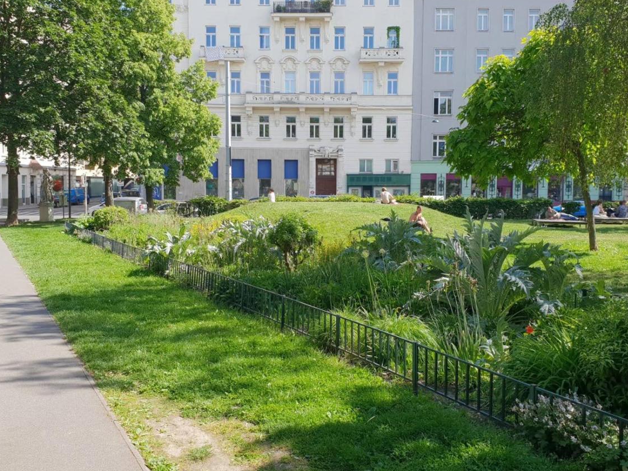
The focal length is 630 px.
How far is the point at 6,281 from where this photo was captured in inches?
509

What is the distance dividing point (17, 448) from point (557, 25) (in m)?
10.5

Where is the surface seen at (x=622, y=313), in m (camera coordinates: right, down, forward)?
(2.41, 0.61, 4.90)

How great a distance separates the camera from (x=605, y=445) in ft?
13.2

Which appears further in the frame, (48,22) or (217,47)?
(217,47)

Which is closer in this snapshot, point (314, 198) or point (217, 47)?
point (314, 198)

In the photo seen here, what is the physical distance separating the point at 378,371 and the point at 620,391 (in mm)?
2392

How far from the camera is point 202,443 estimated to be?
15.9 ft

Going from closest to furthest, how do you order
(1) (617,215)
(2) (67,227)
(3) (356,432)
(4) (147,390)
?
(3) (356,432)
(4) (147,390)
(2) (67,227)
(1) (617,215)

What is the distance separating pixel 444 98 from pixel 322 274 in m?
42.1

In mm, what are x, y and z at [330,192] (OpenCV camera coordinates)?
(1314, -3343, 49508)

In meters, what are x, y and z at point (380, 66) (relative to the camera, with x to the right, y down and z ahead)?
(5.10, -12.92, 48.55)

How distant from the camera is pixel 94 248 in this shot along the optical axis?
18321mm

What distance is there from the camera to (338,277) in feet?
31.9

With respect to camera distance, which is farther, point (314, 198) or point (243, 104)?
point (243, 104)

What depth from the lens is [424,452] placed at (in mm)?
4430

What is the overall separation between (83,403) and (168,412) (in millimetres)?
821

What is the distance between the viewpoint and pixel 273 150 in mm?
49340

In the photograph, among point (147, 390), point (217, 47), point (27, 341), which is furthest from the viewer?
point (217, 47)

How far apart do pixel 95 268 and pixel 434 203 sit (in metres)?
23.0

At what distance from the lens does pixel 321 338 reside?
24.4 ft

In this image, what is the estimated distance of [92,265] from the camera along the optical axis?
47.5ft

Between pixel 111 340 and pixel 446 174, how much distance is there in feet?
141
